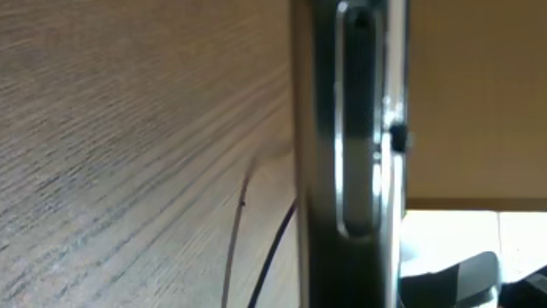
Estimate how far from the lens the spot at (x=22, y=269) is.
7 inches
Can you tell how far the spot at (x=230, y=236) is from the camera?
12 inches
How far back from the lens is the spot at (x=415, y=106)?
33 inches
How far from the camera would you say the spot at (x=541, y=44) is?
29 inches
